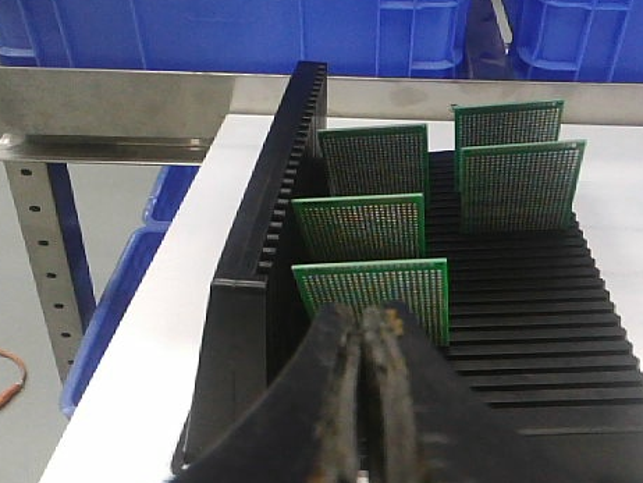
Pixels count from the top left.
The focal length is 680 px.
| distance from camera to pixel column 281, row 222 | 11.4 inches |
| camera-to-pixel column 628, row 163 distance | 20.6 inches |
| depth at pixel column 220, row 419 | 10.9 inches |
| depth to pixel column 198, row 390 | 10.7 inches |
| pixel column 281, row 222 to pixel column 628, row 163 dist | 13.8 inches |
